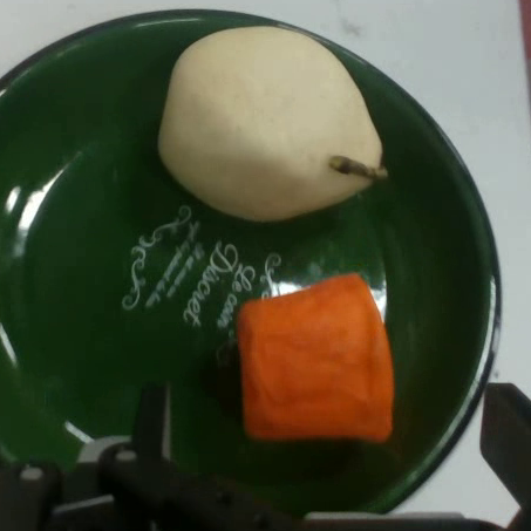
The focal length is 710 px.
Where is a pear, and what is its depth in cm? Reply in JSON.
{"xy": [270, 137], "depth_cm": 25.8}
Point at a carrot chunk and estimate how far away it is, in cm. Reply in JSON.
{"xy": [317, 370], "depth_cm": 23.5}
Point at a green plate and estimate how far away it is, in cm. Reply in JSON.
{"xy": [74, 280], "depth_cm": 28.8}
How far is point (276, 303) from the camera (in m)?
0.248
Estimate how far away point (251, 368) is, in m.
0.238
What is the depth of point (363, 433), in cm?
24.0
